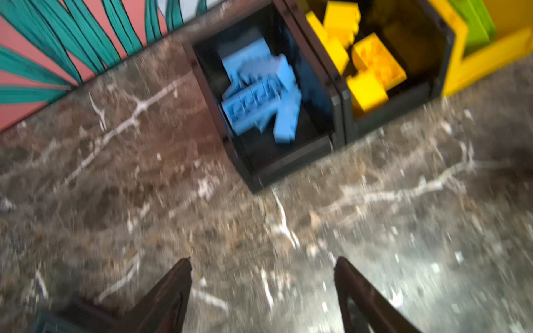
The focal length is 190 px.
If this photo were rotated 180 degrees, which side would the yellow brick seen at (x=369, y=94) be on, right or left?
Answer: Left.
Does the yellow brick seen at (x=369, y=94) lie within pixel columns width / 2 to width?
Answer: Yes.
